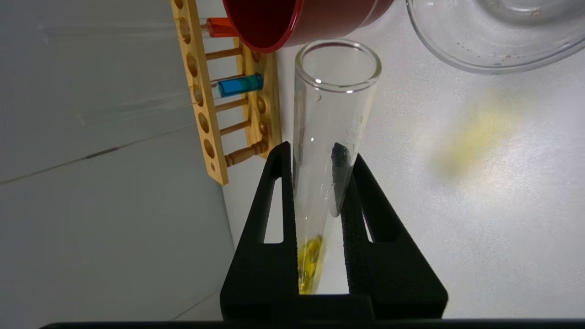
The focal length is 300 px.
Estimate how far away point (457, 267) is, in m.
0.232
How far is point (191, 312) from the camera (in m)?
0.687
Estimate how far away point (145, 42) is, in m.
0.433
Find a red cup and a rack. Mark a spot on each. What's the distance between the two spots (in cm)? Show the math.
Red cup: at (275, 24), depth ≈ 19.9 cm
Rack: at (258, 102), depth ≈ 35.6 cm
Difference across the image ≈ 3.4 cm
Depth difference = 35.6 − 19.9 = 15.7 cm
Total distance = √(difference across the image² + depth difference²) = √(3.4² + 15.7²) = 16.1 cm
